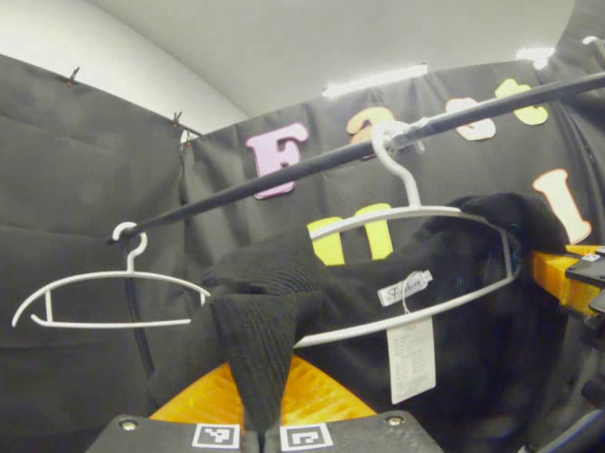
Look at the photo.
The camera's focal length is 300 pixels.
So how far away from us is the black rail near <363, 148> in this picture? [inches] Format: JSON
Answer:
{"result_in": 11.2}
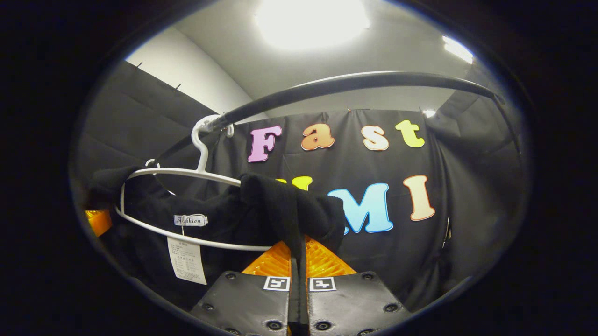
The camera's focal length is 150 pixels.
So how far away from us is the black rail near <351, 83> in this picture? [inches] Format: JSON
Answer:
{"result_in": 4.2}
